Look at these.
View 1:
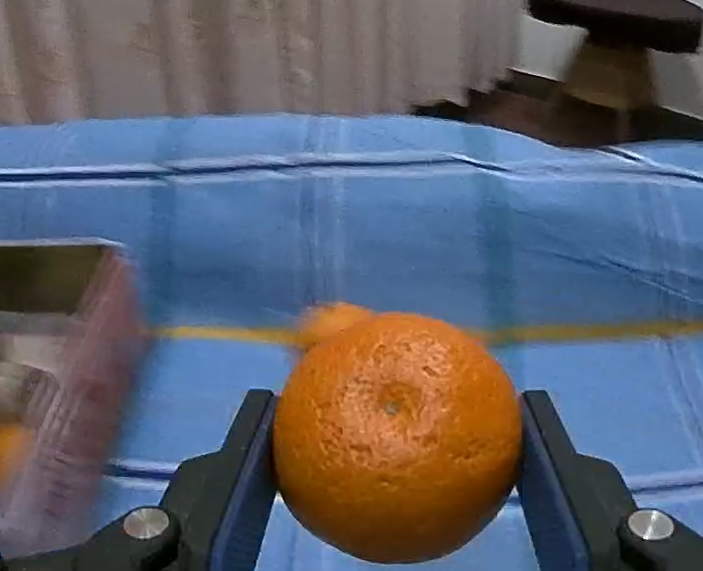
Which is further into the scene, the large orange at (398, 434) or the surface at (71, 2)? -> The surface at (71, 2).
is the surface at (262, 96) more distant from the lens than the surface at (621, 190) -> Yes.
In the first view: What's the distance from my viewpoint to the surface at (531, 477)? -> 9.7 cm.
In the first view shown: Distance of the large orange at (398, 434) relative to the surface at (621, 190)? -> 20.6 cm.
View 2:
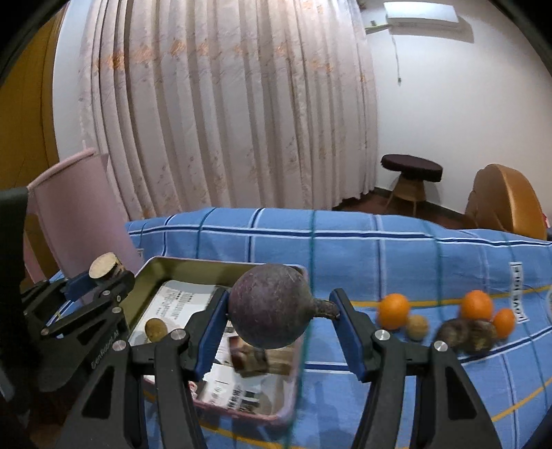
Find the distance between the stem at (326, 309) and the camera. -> 10.2 cm.
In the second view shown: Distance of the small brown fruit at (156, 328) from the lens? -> 17.3 cm.
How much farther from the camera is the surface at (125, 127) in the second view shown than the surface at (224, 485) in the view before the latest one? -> 49.0 cm.
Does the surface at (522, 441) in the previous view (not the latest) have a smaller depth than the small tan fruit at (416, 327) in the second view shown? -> Yes.
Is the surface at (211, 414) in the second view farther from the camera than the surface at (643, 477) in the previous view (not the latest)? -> No.
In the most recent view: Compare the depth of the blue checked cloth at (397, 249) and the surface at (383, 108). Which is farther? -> The surface at (383, 108).
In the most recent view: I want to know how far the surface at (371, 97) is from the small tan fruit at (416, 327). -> 229.9 cm.
